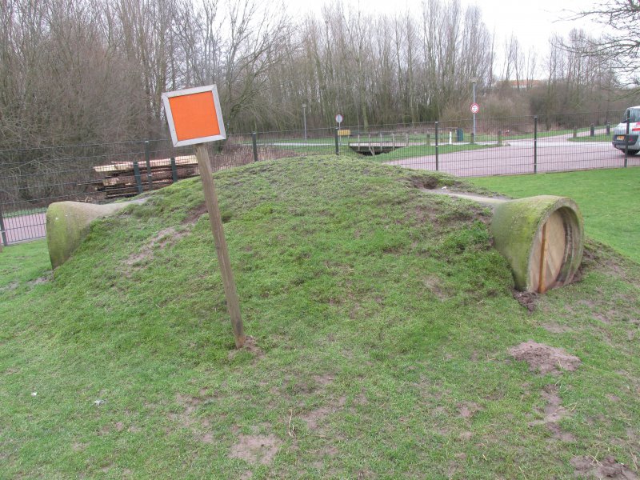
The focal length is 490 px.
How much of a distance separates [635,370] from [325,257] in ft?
8.37

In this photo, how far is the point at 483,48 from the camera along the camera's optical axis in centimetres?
4900

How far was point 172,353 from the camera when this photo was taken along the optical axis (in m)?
3.79

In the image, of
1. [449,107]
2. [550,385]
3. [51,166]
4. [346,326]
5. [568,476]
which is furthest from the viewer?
[449,107]

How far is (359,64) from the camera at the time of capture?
44938mm

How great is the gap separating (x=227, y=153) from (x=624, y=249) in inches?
431

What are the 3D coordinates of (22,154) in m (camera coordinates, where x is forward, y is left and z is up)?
(14.98, 9.01, 2.58)

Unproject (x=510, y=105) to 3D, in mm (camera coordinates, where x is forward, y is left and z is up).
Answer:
(38812, -14995, 10594)

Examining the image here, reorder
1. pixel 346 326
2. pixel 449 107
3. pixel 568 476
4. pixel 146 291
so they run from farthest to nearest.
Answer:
pixel 449 107, pixel 146 291, pixel 346 326, pixel 568 476

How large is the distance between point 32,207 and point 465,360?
12.3 meters

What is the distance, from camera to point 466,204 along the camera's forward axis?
4.97 m

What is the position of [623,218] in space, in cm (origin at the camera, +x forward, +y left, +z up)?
(802, -493, 36)

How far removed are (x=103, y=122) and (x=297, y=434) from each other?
1764 cm

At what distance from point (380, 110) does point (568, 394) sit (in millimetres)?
47976

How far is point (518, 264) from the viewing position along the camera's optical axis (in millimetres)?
4227

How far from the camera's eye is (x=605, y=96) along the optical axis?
81.8ft

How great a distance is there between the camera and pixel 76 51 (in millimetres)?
17625

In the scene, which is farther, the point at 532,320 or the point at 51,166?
the point at 51,166

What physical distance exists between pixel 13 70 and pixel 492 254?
55.6 feet

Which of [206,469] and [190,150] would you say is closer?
[206,469]

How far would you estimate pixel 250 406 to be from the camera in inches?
123

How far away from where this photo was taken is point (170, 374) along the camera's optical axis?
3562 millimetres

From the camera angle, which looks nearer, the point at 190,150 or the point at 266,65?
the point at 190,150
